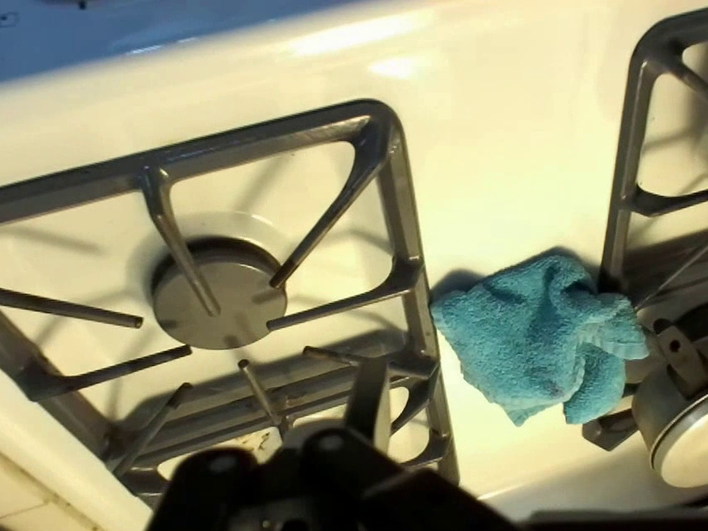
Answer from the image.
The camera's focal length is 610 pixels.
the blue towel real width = 5.6 inches
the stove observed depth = 14.2 inches
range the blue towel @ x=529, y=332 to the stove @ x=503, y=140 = 6.3 inches
